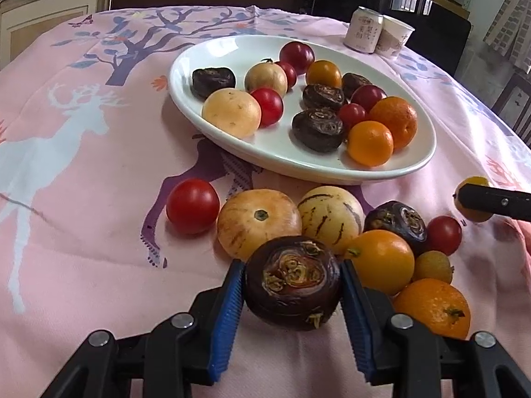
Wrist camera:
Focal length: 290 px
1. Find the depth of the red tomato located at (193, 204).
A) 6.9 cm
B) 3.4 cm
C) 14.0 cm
C) 14.0 cm
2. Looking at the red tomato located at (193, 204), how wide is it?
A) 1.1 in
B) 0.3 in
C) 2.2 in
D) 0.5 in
A) 1.1 in
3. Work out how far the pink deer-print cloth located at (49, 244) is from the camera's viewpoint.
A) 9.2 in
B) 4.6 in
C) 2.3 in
B) 4.6 in
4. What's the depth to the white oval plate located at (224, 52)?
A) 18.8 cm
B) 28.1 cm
B) 28.1 cm
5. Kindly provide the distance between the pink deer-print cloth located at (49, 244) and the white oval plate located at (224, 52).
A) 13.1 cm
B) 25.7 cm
B) 25.7 cm
